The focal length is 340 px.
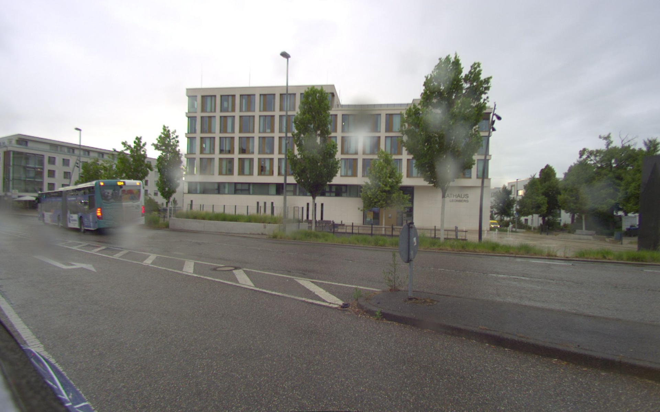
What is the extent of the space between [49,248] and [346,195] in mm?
42406

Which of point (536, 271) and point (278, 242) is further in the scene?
point (278, 242)

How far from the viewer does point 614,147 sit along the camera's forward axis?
50973 millimetres

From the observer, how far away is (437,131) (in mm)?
15487

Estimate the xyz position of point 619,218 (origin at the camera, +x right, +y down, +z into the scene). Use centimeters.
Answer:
(4859, 220, 5652)

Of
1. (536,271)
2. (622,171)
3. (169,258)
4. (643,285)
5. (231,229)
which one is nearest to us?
(643,285)

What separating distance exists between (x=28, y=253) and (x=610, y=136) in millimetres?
68001

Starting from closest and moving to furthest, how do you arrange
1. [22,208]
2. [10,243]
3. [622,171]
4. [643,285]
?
[643,285] < [10,243] < [622,171] < [22,208]

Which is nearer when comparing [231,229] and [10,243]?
[10,243]

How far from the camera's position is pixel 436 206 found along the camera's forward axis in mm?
50956

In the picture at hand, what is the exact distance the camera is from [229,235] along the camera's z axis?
20.3 meters

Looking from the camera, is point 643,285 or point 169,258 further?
point 169,258

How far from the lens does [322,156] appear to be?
17860 mm

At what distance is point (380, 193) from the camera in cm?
2775

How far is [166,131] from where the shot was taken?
25606 millimetres

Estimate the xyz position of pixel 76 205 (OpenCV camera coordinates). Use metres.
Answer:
(-17.46, 0.04, 24.11)

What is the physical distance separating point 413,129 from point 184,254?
10.5 m

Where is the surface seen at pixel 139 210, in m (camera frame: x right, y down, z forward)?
(-10.82, 0.33, 19.99)

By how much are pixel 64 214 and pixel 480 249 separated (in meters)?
26.6

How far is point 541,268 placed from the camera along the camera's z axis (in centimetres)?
894

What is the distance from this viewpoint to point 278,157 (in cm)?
5298

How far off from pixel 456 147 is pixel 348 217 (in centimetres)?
3797

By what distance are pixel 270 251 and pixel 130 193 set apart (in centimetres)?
1154
